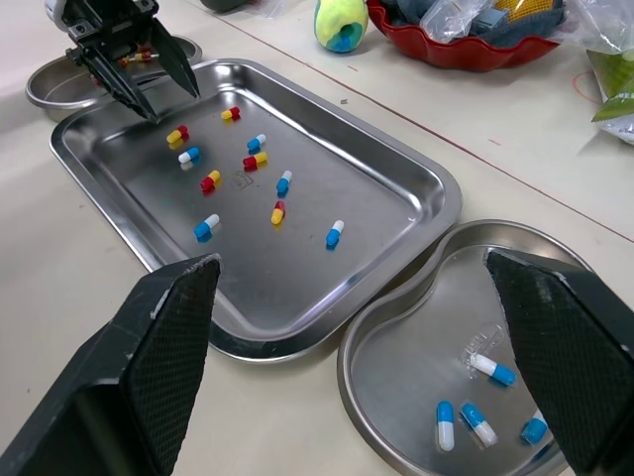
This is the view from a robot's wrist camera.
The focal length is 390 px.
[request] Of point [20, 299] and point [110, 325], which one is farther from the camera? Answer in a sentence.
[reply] Point [20, 299] is deeper.
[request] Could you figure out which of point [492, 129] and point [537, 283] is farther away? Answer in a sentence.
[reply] My answer is point [492, 129].
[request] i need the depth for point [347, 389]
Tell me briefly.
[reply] Approximately 18.8 cm.
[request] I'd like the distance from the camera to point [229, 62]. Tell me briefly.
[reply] About 40.7 cm from the camera.
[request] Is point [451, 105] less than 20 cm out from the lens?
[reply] No.
